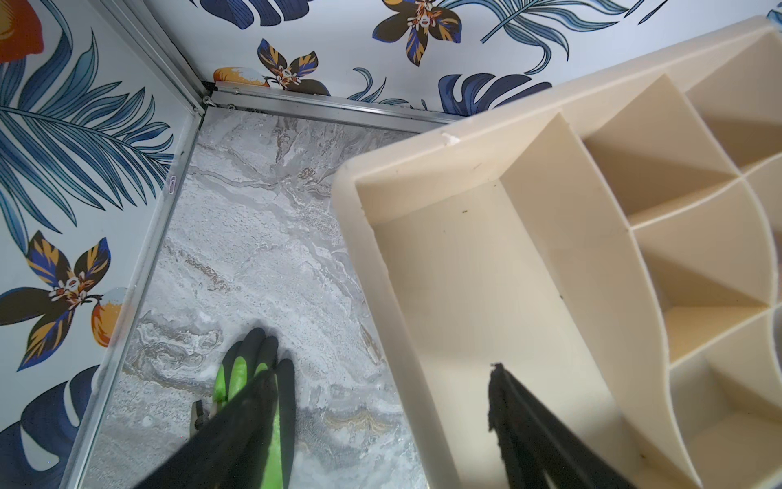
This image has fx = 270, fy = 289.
range to the green work glove at (241, 373) = 30.8 centimetres
L/R of the green work glove at (241, 373) w.r.t. gripper = left
